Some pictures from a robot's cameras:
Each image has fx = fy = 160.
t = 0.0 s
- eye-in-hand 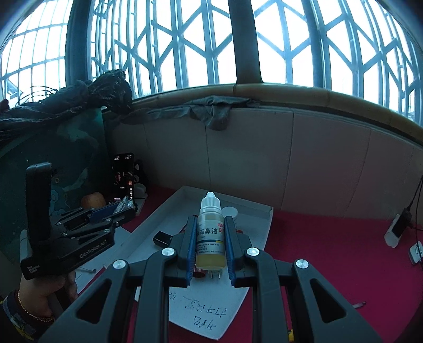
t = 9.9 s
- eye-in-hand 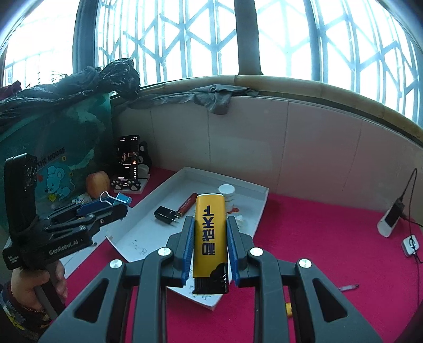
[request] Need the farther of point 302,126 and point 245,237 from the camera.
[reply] point 302,126
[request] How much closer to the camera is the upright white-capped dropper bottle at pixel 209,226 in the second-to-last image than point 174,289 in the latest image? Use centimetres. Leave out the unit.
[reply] 9.2
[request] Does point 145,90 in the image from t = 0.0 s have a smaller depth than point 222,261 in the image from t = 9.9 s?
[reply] No.
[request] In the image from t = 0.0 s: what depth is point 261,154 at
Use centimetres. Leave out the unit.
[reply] 34.8
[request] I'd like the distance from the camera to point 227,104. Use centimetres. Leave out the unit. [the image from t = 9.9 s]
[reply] 34.8
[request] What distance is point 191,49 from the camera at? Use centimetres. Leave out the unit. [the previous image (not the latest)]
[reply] 46.3
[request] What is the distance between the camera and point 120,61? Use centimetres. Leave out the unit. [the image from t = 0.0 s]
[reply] 57.0
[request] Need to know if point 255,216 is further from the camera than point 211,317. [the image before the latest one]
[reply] Yes.
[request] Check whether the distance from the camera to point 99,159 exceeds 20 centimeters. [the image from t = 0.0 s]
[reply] Yes.
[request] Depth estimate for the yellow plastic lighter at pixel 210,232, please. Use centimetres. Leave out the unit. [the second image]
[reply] 10.8
